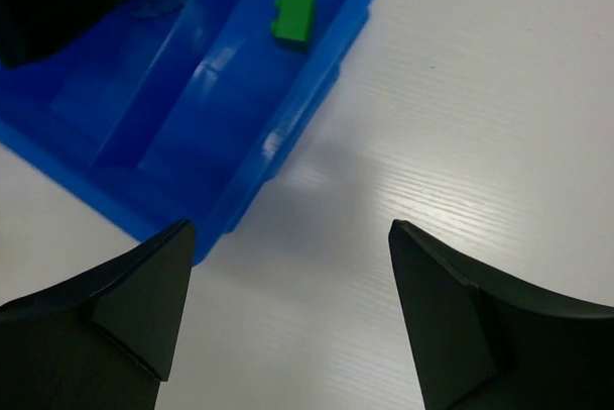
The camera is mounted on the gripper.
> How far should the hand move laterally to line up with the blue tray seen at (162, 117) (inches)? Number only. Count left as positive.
3.7
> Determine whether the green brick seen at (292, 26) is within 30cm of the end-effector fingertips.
yes
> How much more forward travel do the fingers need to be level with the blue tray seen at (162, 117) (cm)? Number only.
13.5
